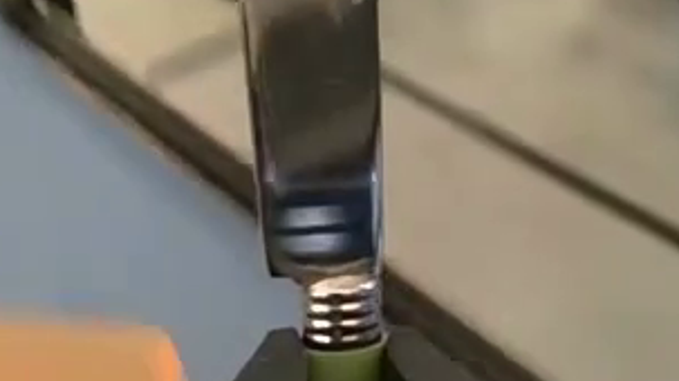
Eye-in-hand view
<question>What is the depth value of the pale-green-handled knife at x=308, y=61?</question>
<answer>10.1 centimeters</answer>
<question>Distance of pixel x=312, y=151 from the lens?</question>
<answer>10.5 centimeters</answer>
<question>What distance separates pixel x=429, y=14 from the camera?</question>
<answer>244.9 centimeters</answer>
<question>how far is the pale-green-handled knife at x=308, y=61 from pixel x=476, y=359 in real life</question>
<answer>26.8 centimeters</answer>
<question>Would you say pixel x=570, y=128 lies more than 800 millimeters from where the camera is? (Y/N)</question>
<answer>Y</answer>
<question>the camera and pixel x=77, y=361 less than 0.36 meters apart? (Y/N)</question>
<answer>Y</answer>
